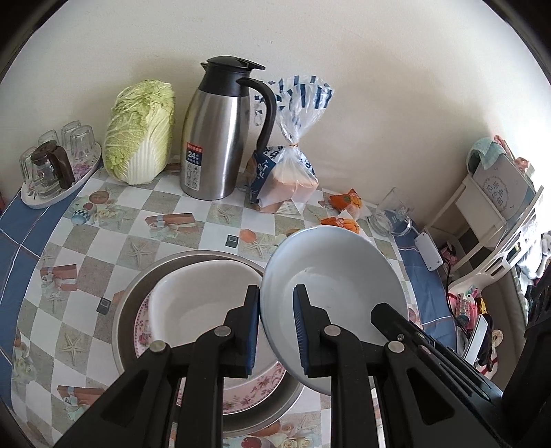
Q: need distance the surface at x=367, y=103 to the surface at x=108, y=249
1: 611 mm
2: 1009 mm
A: 1
Q: Please tell me the depth of the surface at x=367, y=103 as seen from the camera.
1: 554 mm
2: 390 mm
A: 2
Q: How far is the surface at x=357, y=193 from me, looking through this camera?
1: 596 mm
2: 1213 mm
A: 1
Q: I'm checking: the surface at x=227, y=64 further than 90 mm from the camera?
1: No
2: Yes
A: 2
Q: hey which is further back, the surface at x=429, y=160 or the surface at x=120, y=183
1: the surface at x=429, y=160
2: the surface at x=120, y=183
A: 1
Q: How far away does the surface at x=108, y=249 sit from the point where this was shot?
1: 176 mm
2: 113 mm
3: 72 mm
4: 274 mm
A: 4
Q: Find the depth of the surface at x=283, y=275.
1: 102 mm
2: 295 mm
3: 207 mm
4: 146 mm
A: 4
